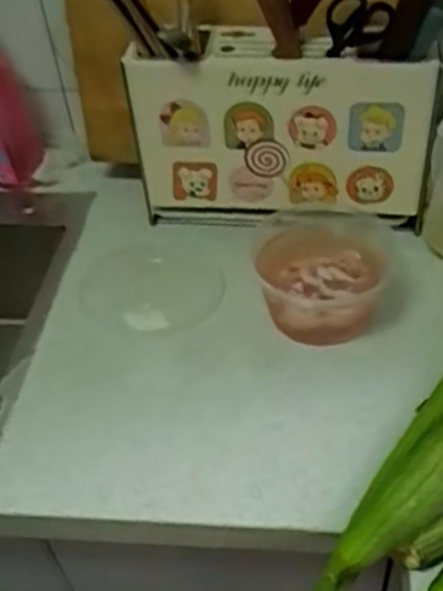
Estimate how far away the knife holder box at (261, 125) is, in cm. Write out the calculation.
Endpoints: (131, 119), (435, 121)
Physical size ≈ 37.9 cm
Apparent size = sqrt((435 - 131)^2 + (121 - 119)^2) = 304 px
Focal length ≈ 720 px
Depth = focal length * physical size / apparent size = 720 * 37.9 / 304 = 89.8 cm
